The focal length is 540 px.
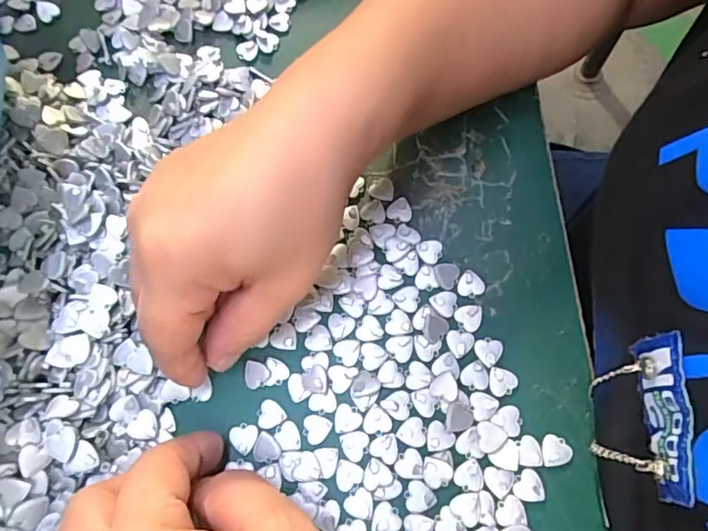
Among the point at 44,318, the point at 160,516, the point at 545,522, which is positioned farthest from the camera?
the point at 44,318

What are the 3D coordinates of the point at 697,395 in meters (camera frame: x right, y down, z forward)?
(0.104, 0.039, 0.163)

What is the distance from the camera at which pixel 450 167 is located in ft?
0.879

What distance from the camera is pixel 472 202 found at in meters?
0.263

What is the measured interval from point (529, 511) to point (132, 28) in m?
0.314

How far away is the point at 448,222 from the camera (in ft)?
0.852

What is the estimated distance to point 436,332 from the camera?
24.0cm

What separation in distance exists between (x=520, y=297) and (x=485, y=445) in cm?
6.7

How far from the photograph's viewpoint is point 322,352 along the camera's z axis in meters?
0.241

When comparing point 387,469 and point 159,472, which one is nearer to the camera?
point 159,472

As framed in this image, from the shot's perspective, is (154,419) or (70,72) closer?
(154,419)

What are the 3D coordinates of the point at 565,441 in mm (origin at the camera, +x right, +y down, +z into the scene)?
(88, 73, 224)

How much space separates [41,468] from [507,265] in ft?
0.704

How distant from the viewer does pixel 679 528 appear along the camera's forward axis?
164 millimetres

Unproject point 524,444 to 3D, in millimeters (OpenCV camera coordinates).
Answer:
(71, 75, 224)

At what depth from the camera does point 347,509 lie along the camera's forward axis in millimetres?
219

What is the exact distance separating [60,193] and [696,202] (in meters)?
0.265

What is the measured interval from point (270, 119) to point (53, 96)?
0.163 meters

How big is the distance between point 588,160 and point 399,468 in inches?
12.56

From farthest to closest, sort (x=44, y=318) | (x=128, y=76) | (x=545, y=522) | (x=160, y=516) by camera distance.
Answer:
(x=128, y=76)
(x=44, y=318)
(x=545, y=522)
(x=160, y=516)

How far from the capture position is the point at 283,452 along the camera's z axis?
8.93 inches

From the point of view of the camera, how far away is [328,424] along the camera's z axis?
0.230m

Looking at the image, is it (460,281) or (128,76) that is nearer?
(460,281)
